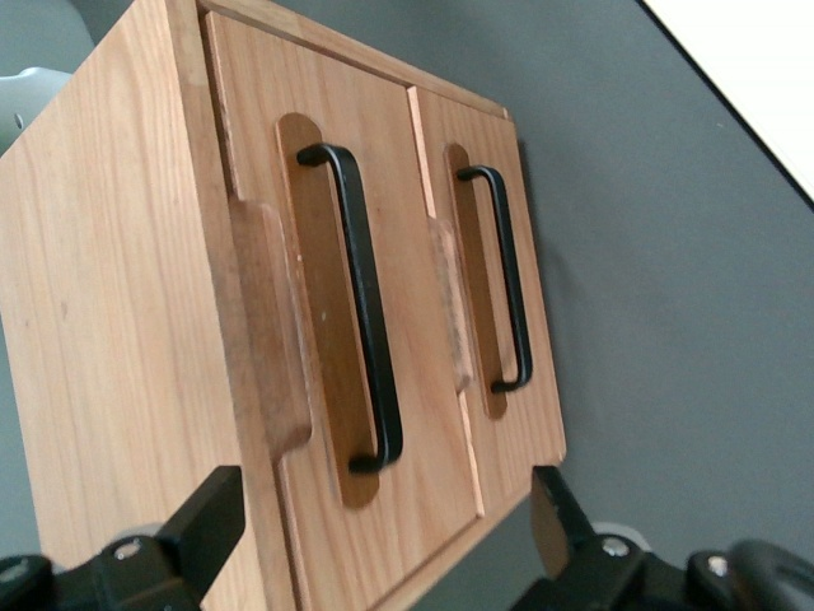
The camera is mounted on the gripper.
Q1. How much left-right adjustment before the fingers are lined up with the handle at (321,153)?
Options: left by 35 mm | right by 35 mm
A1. left by 35 mm

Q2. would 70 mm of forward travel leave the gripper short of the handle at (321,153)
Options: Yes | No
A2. Yes

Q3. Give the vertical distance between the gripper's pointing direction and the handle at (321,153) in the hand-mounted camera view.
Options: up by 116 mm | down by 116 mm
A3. up by 116 mm

